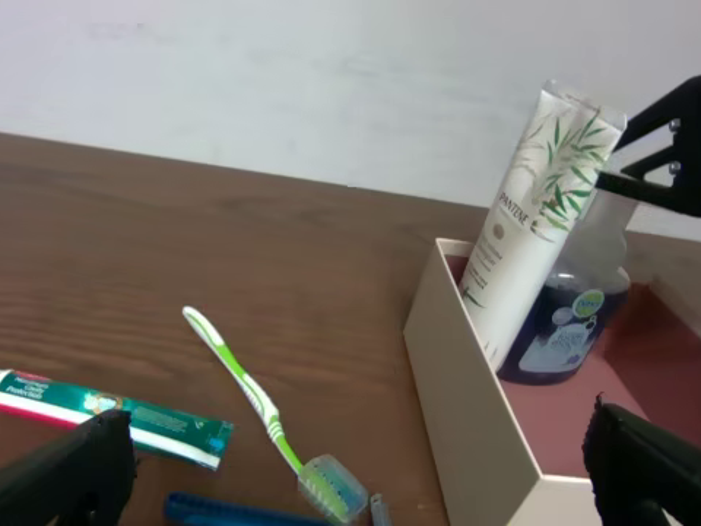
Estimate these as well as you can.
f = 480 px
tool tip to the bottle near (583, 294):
27.5 cm
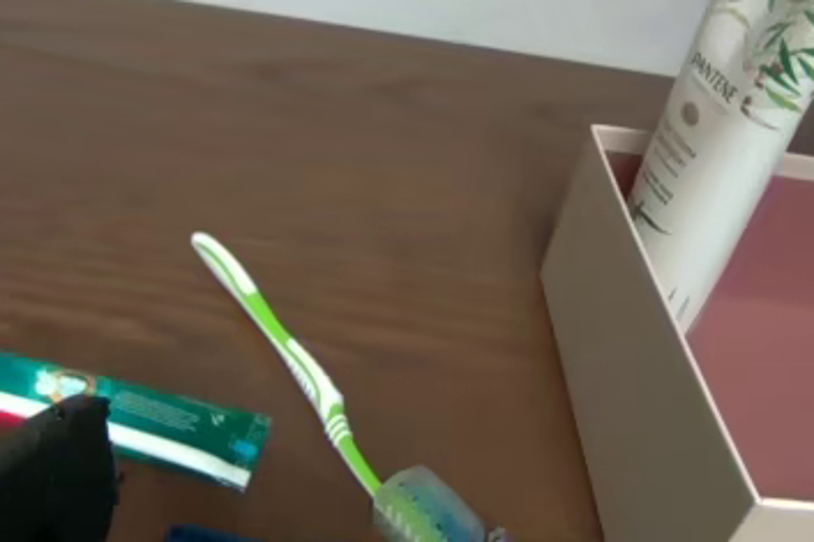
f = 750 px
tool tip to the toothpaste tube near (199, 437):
19.7 cm
